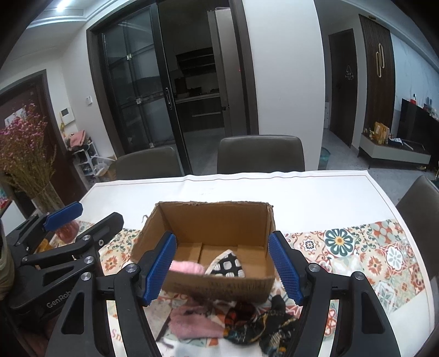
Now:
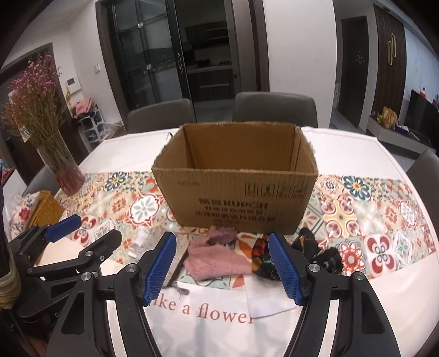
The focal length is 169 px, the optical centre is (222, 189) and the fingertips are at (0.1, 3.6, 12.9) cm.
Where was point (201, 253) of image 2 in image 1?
[181, 320]
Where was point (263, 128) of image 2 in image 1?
[235, 208]
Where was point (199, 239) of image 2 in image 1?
[179, 309]
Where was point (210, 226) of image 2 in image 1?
[188, 296]
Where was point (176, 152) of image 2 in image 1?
[154, 232]
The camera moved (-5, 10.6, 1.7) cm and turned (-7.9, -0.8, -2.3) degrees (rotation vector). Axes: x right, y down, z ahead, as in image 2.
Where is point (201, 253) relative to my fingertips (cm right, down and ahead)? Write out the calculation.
In image 1: (181, 320)
Lens distortion: too large to triangulate
Estimated depth ≈ 25.8 cm
Right of the camera ≈ -3.3 cm
Down from the camera ≈ 10.3 cm
Offset = (right, down, depth) - fingertips = (-3.3, 10.3, 25.8) - (0.1, 3.6, 12.9) = (-3.4, 6.7, 12.9) cm
Between the fingers? no
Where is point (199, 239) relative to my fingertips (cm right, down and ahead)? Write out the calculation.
In image 1: (179, 309)
Lens distortion: too large to triangulate
Estimated depth ≈ 26.9 cm
Right of the camera ≈ -3.7 cm
Down from the camera ≈ 8.2 cm
Offset = (right, down, depth) - fingertips = (-3.7, 8.2, 26.9) - (0.1, 3.6, 12.9) = (-3.8, 4.6, 14.0) cm
Between the fingers? no
